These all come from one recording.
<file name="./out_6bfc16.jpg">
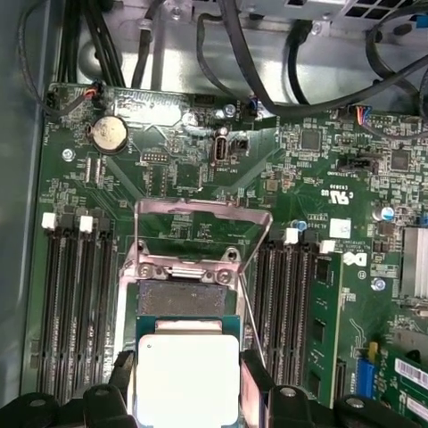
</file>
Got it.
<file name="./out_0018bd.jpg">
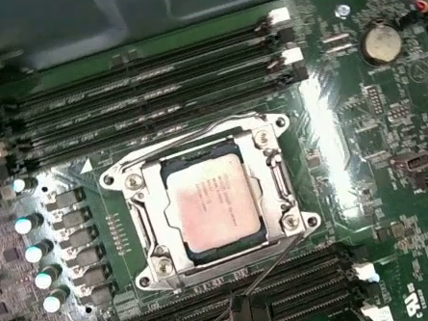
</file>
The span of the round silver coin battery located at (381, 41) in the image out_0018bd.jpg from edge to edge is 2.3cm.
